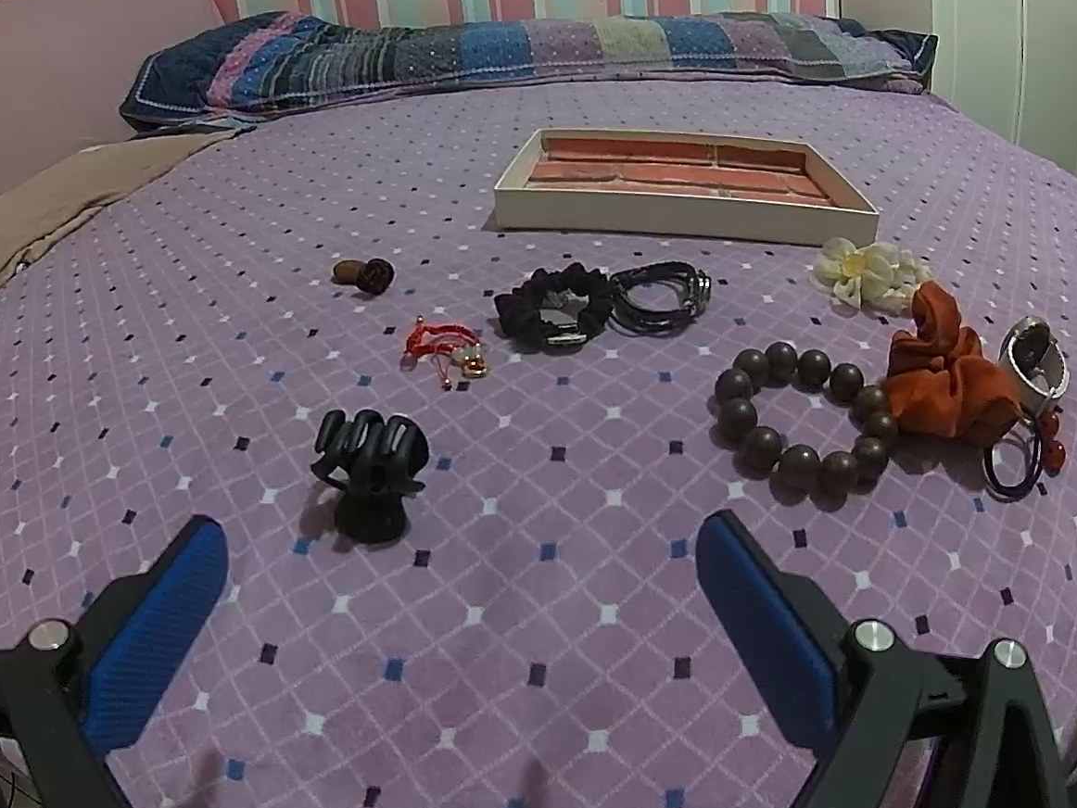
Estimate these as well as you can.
1. If a caption for this image read 'the black scrunchie seen at <521, 322> is on the right, the cream flower scrunchie seen at <881, 277> is on the left', would the caption contain an error?
Yes.
2. If the cream flower scrunchie seen at <881, 277> swapped spots with whatever lies at the centre of the frame, would the cream flower scrunchie seen at <881, 277> head right or left?
Left.
3. An instruction says 'move ___ from the black scrunchie seen at <521, 322> to reach the dark round bead seen at <815, 364>' in the camera's view. Which word would make it wrong, left or right?
Left.
